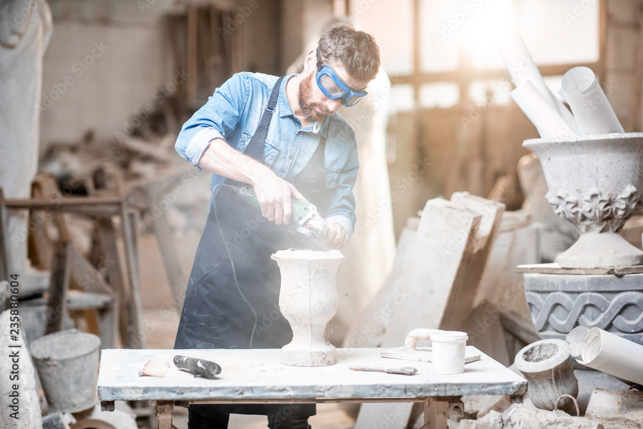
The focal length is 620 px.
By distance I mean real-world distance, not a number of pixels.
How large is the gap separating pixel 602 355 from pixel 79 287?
4.79 m

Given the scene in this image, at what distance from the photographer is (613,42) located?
24.2 ft

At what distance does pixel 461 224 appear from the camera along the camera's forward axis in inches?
143

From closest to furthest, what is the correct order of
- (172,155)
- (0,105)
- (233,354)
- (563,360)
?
(233,354) < (563,360) < (0,105) < (172,155)

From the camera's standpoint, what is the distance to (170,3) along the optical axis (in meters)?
10.1

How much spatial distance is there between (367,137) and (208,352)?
3544 mm

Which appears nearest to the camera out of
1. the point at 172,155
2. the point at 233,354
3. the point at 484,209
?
the point at 233,354

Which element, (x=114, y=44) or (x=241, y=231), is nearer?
(x=241, y=231)

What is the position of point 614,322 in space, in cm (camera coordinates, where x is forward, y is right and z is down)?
(283, 134, 50)

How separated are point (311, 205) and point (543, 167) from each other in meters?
1.50

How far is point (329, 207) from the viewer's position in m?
2.60

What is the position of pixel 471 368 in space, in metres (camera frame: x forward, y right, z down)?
(2.12, 0.51, 0.53)

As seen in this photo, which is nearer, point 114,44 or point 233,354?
point 233,354

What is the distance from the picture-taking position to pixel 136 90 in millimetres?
9922

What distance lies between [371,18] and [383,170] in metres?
3.84

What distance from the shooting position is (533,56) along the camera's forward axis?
25.4 ft

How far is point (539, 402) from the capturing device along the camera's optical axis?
2.88 metres

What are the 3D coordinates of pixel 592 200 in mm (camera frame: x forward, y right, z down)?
(2965, 1300, -68)

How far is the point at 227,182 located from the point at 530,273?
1611 mm

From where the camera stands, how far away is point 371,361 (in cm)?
221

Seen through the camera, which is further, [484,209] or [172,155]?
[172,155]

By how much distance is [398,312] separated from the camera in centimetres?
388

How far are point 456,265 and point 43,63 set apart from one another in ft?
26.8
